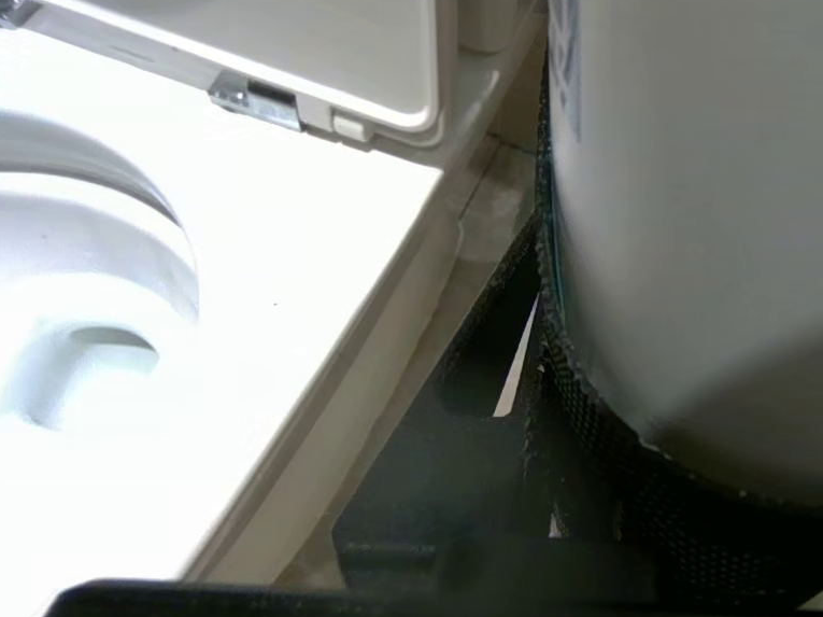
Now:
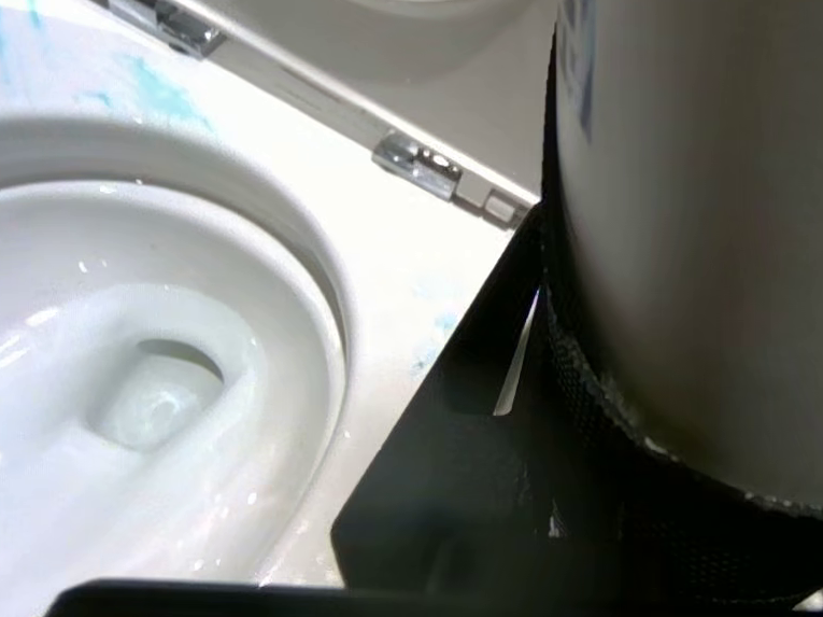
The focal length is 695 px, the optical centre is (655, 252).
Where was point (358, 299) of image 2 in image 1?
[206, 246]
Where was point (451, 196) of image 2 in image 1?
[300, 126]
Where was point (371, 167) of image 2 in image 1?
[210, 109]
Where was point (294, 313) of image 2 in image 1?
[189, 278]
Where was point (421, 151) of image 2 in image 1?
[252, 81]
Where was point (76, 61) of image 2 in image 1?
out of view
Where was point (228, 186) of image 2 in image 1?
[84, 159]
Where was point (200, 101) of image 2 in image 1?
[22, 74]
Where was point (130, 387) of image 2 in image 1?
[77, 377]
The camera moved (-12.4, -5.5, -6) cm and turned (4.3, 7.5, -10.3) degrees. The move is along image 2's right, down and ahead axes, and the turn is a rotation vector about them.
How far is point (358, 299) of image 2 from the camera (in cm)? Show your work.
Match in image 1: (206, 246)
Lens distortion: small
Corrected for the turn = (206, 246) rotated by (-4.3, -7.5, 10.3) degrees = (71, 203)
Shift in x = 71 - 358 = -287 px
Pixels from centre = 71 - 655 = -584 px
Depth = (focal length * move right - pixels from centre * move ahead) / shift = (695 * (-12.4) - (-584) * (-6)) / (-287) = (-8618 - 3504) / (-287) = -12122 / (-287) = 42.2 cm
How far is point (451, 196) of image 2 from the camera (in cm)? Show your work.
Match in image 1: (300, 126)
Lens distortion: small
Corrected for the turn = (300, 126) rotated by (-4.3, -7.5, 10.3) degrees = (210, 98)
Shift in x = 210 - 451 = -241 px
Pixels from centre = 210 - 655 = -445 px
Depth = (focal length * move right - pixels from centre * move ahead) / shift = (695 * (-12.4) - (-445) * (-6)) / (-241) = (-8618 - 2670) / (-241) = -11288 / (-241) = 46.8 cm
